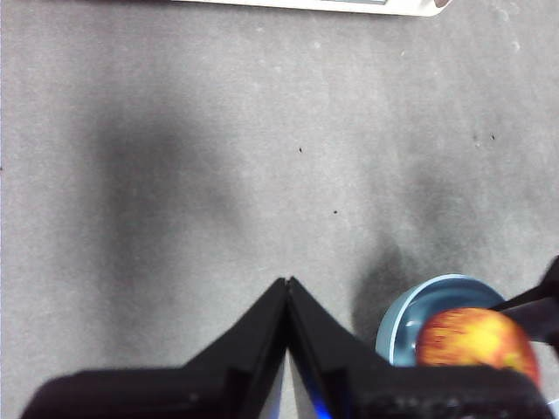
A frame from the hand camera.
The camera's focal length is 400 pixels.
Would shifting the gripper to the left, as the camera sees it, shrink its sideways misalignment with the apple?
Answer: No
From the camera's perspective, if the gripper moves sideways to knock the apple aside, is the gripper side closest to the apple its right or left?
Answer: Right
